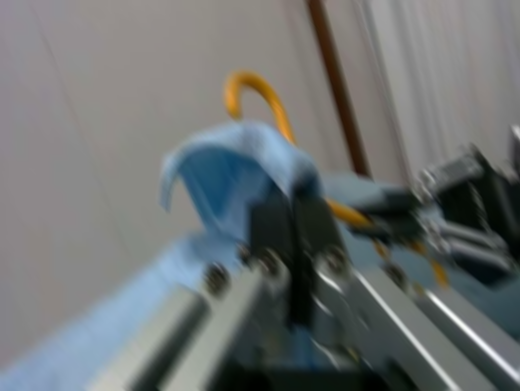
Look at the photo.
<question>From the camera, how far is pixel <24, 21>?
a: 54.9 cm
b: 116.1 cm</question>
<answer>a</answer>
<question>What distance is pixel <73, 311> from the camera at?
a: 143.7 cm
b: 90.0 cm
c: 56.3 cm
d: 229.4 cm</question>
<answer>c</answer>
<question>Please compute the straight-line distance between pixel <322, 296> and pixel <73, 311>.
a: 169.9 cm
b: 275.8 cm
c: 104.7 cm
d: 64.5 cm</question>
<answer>d</answer>
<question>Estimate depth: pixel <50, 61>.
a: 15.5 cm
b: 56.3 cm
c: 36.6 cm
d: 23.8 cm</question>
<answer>b</answer>
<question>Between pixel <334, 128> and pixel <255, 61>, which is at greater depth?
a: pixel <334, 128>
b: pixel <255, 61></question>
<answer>a</answer>
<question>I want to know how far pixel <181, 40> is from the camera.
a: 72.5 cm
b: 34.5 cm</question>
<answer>a</answer>
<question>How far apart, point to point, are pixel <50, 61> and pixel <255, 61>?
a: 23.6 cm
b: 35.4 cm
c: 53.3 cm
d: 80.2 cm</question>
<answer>c</answer>
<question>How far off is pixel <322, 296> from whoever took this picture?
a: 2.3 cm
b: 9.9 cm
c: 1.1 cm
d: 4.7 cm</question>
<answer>b</answer>
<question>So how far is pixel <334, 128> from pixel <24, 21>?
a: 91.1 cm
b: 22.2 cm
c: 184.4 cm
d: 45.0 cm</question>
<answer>a</answer>
